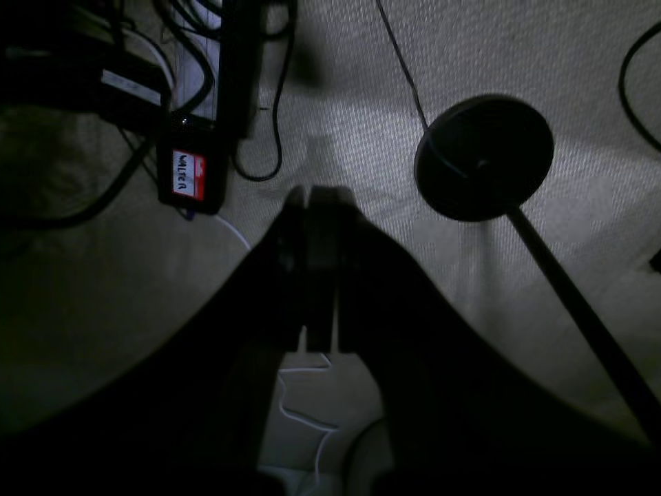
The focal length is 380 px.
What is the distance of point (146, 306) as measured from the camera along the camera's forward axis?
35.8 centimetres

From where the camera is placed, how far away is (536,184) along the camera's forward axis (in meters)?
0.296

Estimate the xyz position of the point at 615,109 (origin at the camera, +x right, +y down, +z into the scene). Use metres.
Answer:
(0.205, -0.100, 0.272)

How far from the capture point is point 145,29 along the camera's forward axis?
240 mm

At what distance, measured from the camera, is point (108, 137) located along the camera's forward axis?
0.276 meters

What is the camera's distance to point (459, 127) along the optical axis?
276 millimetres

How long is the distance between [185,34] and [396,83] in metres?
0.143

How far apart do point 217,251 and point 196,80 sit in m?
0.136

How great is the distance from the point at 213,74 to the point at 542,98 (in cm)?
23.0

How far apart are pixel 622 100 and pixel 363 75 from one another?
18.5 centimetres

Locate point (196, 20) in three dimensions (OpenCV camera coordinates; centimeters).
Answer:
(-8.5, -14.4, 23.8)

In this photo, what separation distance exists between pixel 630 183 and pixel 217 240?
33.8 cm

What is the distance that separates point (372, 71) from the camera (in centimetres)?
25.8

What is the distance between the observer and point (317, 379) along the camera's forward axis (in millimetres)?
388

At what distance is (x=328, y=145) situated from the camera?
0.284 meters

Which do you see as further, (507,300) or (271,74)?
(507,300)

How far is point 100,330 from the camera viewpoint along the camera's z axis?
37.6 cm

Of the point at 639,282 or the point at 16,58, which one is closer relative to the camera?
the point at 16,58

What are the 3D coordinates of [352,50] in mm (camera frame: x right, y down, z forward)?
(14, -131, 251)

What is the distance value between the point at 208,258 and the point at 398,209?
0.554 ft
